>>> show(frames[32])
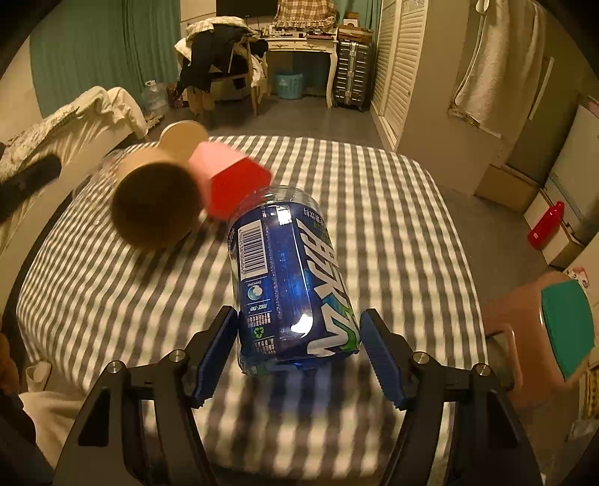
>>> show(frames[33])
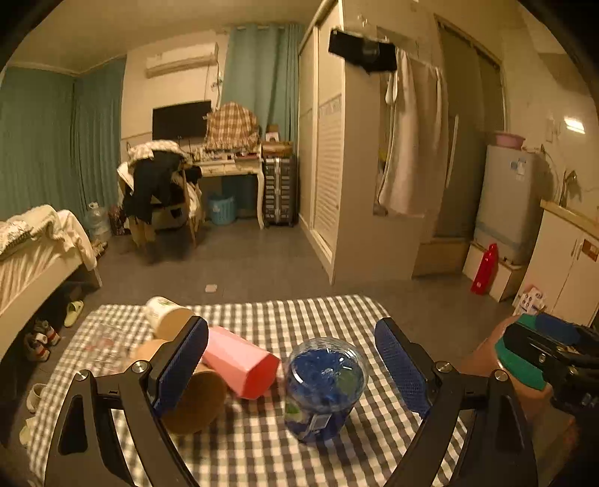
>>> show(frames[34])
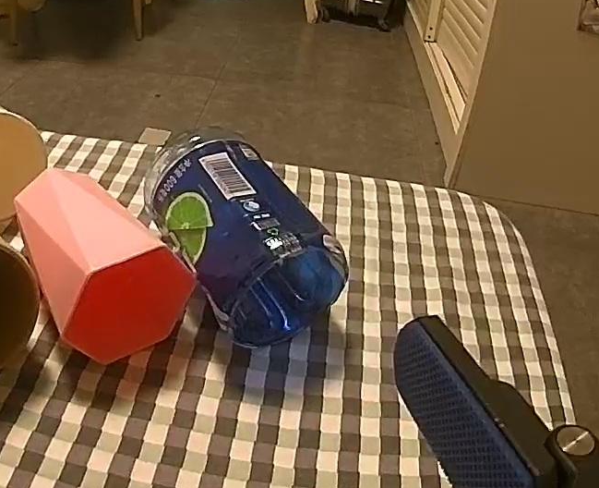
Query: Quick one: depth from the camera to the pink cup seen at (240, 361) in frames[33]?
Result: Estimated at 22.6 cm.
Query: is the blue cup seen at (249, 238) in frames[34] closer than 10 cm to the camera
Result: No.
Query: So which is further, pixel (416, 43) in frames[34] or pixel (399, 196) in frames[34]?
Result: Pixel (416, 43) in frames[34] is farther.
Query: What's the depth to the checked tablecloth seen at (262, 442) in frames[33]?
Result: About 18.5 cm.
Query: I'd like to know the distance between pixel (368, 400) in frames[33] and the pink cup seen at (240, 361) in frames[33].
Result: Estimated: 16.5 cm.
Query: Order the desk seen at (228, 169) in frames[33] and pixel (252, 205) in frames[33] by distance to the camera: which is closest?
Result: The desk seen at (228, 169) in frames[33], by the look of it.
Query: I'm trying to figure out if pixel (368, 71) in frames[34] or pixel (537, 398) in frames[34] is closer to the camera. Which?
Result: That would be pixel (537, 398) in frames[34].
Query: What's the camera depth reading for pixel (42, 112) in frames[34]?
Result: 141.9 cm or so.
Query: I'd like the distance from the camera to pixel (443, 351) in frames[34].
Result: Estimated at 10.1 cm.
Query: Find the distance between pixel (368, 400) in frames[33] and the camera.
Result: I'd say 23.4 cm.
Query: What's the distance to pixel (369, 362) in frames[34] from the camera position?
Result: It's about 28.9 cm away.
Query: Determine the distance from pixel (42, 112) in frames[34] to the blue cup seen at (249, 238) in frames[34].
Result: About 139.2 cm apart.
